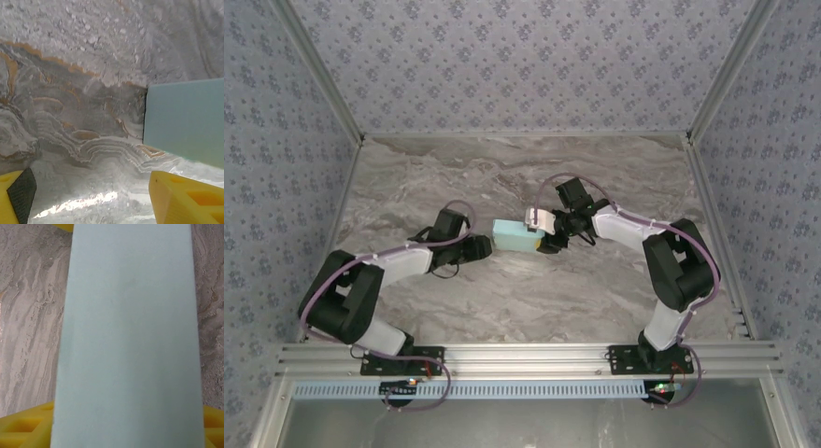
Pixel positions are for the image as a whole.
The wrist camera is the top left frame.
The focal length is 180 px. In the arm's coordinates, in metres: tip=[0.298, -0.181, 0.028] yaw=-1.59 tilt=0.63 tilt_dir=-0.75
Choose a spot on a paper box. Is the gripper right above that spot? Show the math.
Paper box: at (189, 122)
Spot straight below the gripper: (78, 173)
Gap right in the picture ≈ 0.044 m
Gap up in the picture ≈ 0.029 m
Picture right, in the arm's axes = (cos(yaw), sin(yaw)) = (cos(-1.59), sin(-1.59)) = (-0.019, -1.000)
Picture up, in the arm's axes = (-sin(yaw), cos(yaw)) = (1.000, -0.019)
Move = gap right · picture right + gap up · picture up = 0.044 · (-0.019, -1.000) + 0.029 · (1.000, -0.019) = (0.028, -0.045) m
Target = tip + move = (0.298, -0.181) + (0.028, -0.045) = (0.326, -0.226) m
Distance to move = √(0.028² + (-0.045)²) = 0.053 m
Lined up (within 0.02 m)? 0.053 ≥ 0.02, so no
